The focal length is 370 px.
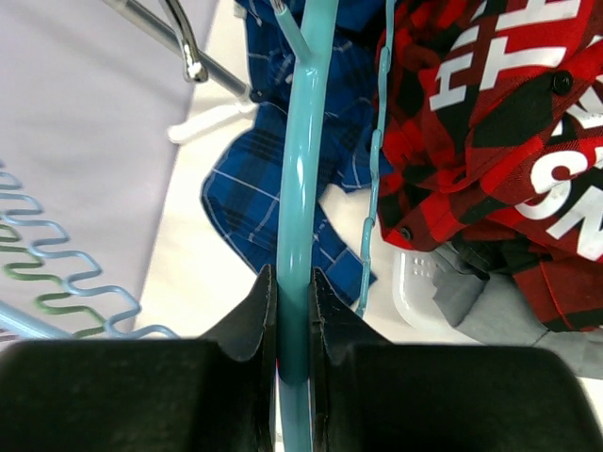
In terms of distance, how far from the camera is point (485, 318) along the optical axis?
0.286 meters

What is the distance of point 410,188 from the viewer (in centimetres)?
31.2

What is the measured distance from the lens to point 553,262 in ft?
0.837

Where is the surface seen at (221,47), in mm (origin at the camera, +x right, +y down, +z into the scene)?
(-150, -336, 674)

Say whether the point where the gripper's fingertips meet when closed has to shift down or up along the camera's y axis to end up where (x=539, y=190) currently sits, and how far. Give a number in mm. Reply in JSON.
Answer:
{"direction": "up", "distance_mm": 40}

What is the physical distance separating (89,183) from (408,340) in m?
0.520

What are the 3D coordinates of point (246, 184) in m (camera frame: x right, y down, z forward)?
(-0.083, -0.066, 0.538)

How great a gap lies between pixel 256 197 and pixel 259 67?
17.7 cm

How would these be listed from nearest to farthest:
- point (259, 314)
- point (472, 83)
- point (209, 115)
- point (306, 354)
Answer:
point (259, 314) < point (306, 354) < point (472, 83) < point (209, 115)

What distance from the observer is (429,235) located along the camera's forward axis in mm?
279

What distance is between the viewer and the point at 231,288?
576 mm

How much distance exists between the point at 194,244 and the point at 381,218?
0.392 meters

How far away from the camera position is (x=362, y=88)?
0.440 meters

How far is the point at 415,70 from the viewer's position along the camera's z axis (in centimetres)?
31.7

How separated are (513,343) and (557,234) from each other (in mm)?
97

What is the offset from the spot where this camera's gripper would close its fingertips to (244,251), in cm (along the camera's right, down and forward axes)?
(-8.8, 1.5, 41.7)

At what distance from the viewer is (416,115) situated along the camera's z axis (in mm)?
328

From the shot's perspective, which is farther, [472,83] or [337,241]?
[337,241]

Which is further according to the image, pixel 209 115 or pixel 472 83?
pixel 209 115

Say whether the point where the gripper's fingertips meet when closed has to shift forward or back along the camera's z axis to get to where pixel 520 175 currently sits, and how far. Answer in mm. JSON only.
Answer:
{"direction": "forward", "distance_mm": 40}

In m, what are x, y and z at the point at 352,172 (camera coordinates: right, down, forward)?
(0.062, -0.070, 0.456)

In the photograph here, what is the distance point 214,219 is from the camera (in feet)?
1.878

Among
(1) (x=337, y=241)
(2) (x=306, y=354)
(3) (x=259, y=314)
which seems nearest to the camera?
(3) (x=259, y=314)

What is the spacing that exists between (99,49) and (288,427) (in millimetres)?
622

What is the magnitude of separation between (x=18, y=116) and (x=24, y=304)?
0.864 feet

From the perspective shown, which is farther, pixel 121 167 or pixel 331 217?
pixel 121 167

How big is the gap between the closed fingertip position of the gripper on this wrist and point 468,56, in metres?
0.163
